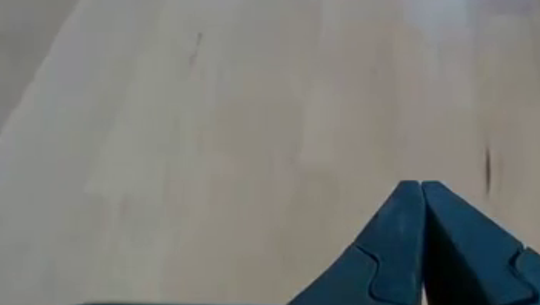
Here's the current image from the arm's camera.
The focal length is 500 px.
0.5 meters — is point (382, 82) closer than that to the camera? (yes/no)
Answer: yes
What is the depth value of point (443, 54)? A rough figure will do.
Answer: 0.29 meters
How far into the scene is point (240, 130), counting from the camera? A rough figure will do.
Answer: 0.26 meters
